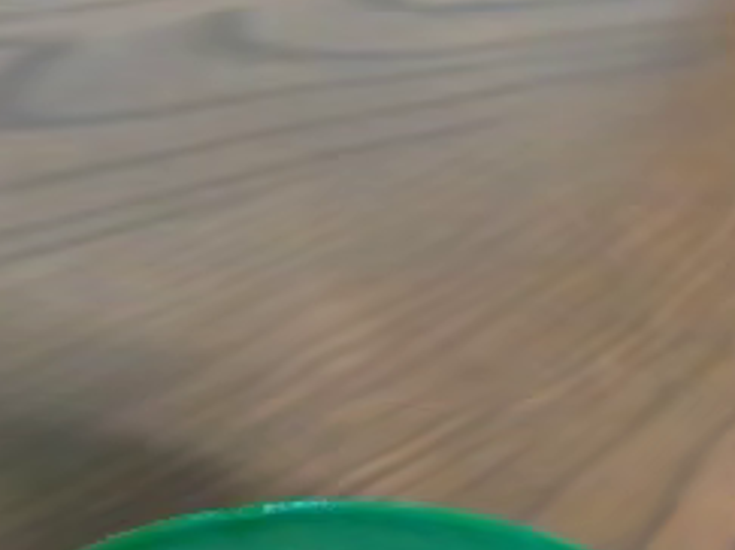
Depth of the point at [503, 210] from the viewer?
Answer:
13.7 in
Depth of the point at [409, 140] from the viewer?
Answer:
14.3 in
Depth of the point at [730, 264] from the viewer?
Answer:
13.9 in
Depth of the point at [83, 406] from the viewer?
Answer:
9.8 in
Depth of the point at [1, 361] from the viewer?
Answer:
10.0 in
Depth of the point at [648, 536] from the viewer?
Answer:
10.2 in
